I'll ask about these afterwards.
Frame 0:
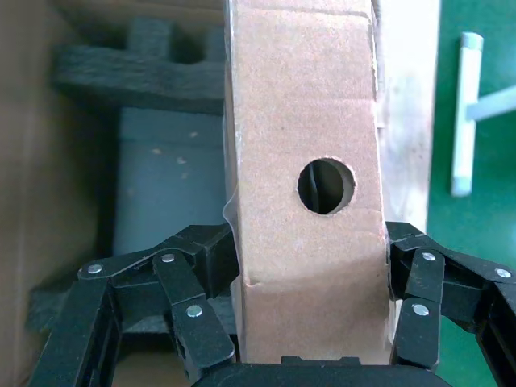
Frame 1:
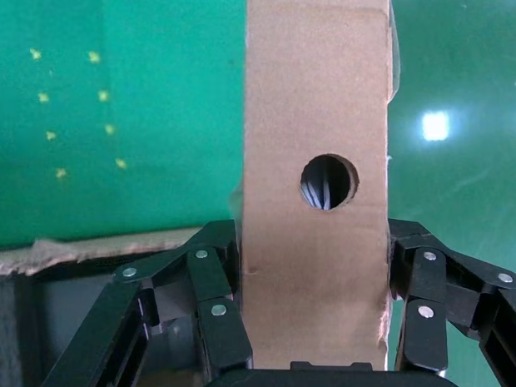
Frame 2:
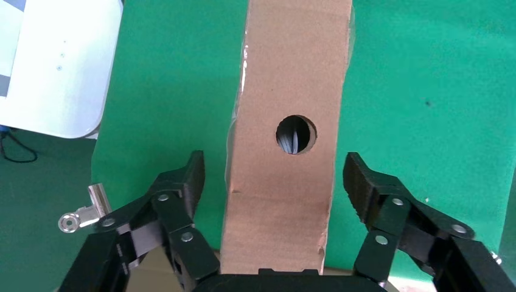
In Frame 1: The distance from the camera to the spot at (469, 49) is 69.9cm.
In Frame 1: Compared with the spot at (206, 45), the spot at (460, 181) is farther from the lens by 9.8cm.
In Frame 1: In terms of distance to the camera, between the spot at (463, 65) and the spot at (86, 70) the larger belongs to the spot at (463, 65).
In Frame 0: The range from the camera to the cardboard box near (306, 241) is 11.9cm.
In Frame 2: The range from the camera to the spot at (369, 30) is 37.8cm.
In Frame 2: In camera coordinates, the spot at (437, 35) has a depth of 37.7cm.
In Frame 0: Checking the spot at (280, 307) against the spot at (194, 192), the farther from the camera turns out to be the spot at (194, 192).
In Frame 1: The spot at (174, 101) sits 57.0cm from the camera.
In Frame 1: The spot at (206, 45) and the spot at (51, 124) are 25.4cm apart.
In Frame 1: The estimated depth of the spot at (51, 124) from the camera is 52.5cm.
